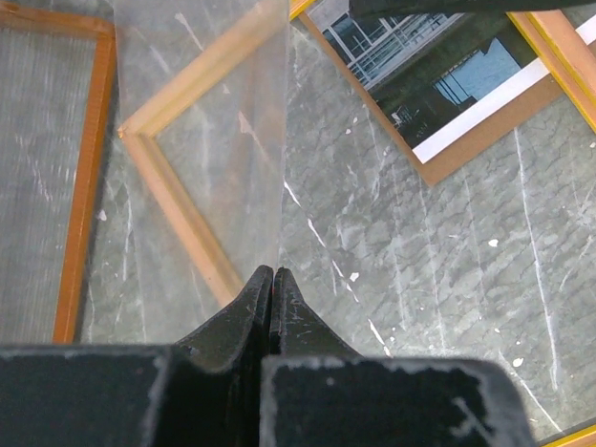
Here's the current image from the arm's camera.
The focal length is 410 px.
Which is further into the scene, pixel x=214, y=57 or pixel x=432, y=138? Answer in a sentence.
Of the pair pixel x=214, y=57 and pixel x=432, y=138, the one farther out is pixel x=214, y=57.
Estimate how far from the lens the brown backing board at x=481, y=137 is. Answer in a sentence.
The brown backing board at x=481, y=137 sits 31.6 cm from the camera.
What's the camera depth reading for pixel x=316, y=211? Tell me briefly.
Pixel x=316, y=211 has a depth from the camera of 35.6 cm.
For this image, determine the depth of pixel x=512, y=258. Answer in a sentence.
The distance from the camera to pixel x=512, y=258 comes out to 31.8 cm.
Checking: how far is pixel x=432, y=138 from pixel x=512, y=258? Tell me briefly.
The distance from pixel x=432, y=138 to pixel x=512, y=258 is 11.1 cm.
